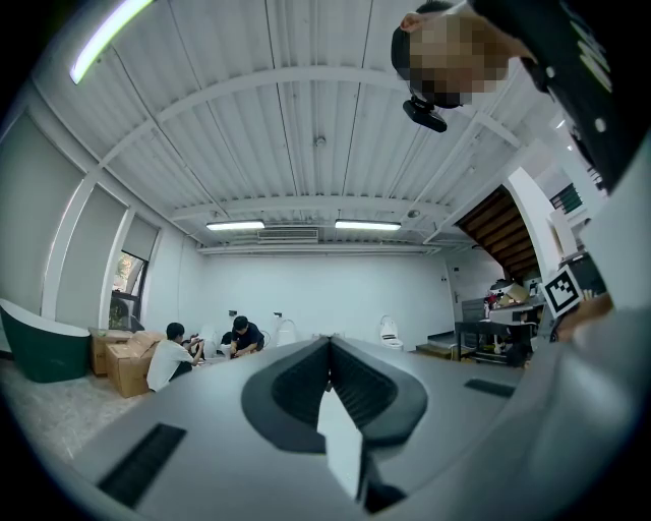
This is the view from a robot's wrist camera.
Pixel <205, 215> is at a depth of 2.4 meters.
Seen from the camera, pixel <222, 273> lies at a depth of 3.5 meters.
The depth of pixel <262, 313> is 3.2 meters.
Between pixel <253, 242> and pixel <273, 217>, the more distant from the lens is pixel <253, 242>.
